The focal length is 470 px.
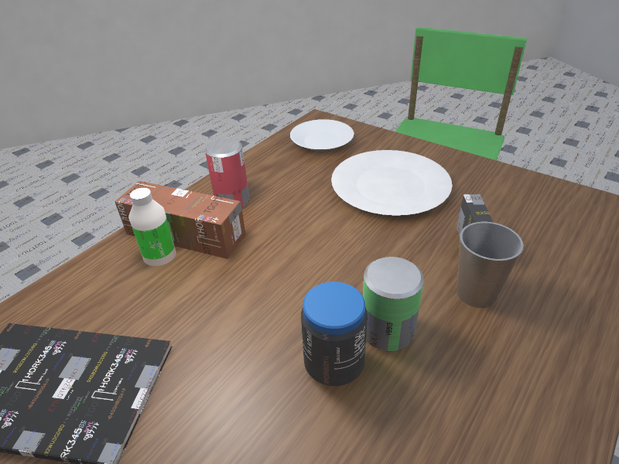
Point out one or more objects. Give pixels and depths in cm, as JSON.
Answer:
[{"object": "cup", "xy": [481, 271], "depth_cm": 62.9}, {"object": "can", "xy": [391, 302], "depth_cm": 56.5}, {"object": "bottle", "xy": [151, 229], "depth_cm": 73.0}, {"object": "box", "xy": [193, 218], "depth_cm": 75.2}]

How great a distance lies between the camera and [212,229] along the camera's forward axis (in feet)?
2.46

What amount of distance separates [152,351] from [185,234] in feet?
0.72

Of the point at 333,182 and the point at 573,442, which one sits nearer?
the point at 573,442

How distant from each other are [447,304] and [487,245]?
103 millimetres

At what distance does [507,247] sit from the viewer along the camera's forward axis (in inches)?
26.20

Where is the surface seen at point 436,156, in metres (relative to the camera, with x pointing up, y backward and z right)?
(0.163, -1.017, 0.273)

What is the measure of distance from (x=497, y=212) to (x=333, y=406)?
1.610ft

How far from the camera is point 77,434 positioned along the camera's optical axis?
0.54m

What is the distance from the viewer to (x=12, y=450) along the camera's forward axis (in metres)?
0.53

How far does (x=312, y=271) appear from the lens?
753 millimetres

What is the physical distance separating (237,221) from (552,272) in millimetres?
508

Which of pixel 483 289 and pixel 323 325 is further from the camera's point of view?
pixel 483 289

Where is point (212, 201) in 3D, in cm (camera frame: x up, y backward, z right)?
(5.1, -78.7, -16.2)

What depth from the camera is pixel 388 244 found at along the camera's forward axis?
0.80 meters

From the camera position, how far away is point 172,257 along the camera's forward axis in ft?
2.58

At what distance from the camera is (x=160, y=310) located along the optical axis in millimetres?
700

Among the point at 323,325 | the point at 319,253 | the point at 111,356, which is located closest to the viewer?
the point at 323,325
